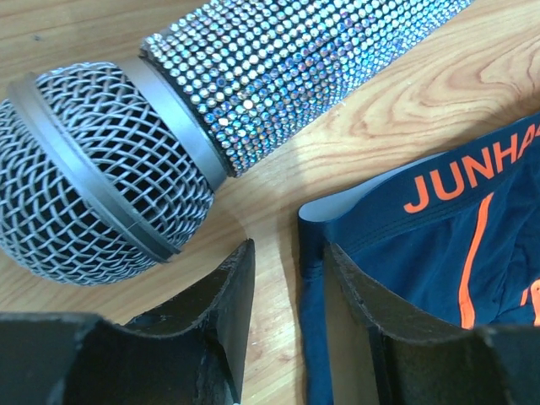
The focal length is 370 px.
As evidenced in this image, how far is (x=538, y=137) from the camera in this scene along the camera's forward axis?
0.200 meters

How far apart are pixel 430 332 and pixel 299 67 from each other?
6.2 cm

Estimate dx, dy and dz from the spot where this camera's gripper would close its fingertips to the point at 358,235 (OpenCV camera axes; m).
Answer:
(0.033, -0.004, 0.015)

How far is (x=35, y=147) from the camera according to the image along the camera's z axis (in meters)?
0.067

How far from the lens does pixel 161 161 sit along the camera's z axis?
73 mm

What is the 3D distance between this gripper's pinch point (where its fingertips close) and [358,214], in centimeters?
3.6

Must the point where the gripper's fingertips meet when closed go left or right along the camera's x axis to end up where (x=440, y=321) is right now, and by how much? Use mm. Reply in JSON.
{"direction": "right", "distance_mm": 27}

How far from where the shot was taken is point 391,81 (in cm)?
15.0

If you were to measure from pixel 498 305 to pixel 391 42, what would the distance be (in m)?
0.248

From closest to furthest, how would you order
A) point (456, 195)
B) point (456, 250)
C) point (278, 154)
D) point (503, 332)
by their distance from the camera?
point (503, 332) < point (278, 154) < point (456, 195) < point (456, 250)

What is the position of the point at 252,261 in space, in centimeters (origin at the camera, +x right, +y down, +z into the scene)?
(-0.6, 2.1, 13.2)

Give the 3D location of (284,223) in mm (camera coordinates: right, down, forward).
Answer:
(6, 9, 156)

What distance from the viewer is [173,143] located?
7.7 cm

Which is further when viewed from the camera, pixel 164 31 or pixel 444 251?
pixel 444 251

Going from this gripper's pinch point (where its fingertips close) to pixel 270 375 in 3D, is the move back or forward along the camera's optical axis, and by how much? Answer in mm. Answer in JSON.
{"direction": "forward", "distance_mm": 46}

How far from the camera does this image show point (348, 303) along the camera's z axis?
0.085 metres

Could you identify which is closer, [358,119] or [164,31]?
[164,31]

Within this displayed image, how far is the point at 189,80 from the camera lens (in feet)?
0.251

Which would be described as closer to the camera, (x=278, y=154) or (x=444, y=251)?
(x=278, y=154)

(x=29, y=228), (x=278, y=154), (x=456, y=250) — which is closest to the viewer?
(x=29, y=228)

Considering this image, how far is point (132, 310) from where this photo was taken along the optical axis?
14.1 centimetres

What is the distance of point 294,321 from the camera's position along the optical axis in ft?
0.609

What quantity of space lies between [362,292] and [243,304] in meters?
0.036

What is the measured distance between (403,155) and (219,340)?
5.27 inches

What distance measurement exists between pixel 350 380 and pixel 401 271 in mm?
120

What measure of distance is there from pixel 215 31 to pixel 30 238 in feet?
0.181

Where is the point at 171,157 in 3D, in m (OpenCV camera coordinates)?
(-0.020, -0.009, 0.076)
